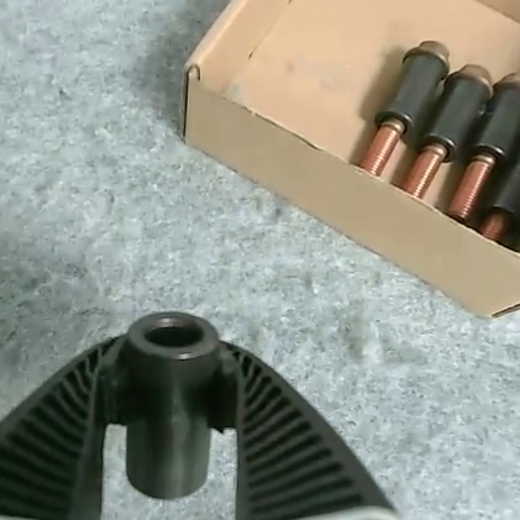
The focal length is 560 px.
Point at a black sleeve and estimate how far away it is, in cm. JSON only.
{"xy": [167, 403], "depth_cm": 11.4}
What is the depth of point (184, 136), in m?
0.239
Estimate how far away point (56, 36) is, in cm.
25.6
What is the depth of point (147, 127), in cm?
24.4
